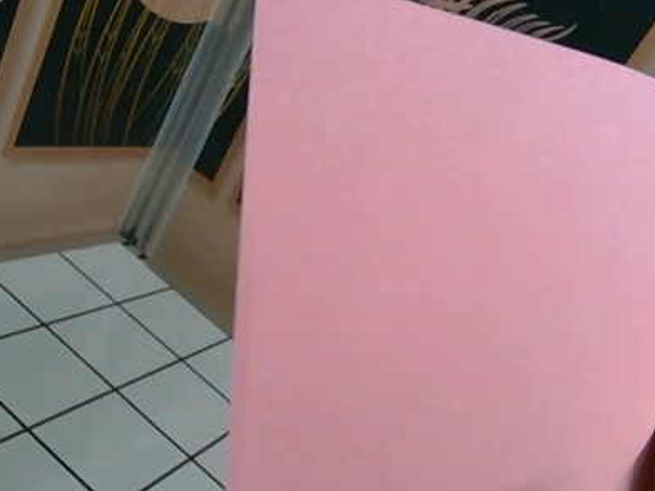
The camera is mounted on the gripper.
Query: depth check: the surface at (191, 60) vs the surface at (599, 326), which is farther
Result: the surface at (191, 60)
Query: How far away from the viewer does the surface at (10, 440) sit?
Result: approximately 0.522 meters
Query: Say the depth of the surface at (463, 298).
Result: approximately 0.100 meters
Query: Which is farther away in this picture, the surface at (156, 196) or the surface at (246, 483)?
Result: the surface at (156, 196)
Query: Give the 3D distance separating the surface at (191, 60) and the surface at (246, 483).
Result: approximately 0.814 meters
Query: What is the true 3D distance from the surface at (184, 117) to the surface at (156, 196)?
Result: approximately 0.115 meters
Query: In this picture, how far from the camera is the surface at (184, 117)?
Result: approximately 0.868 meters
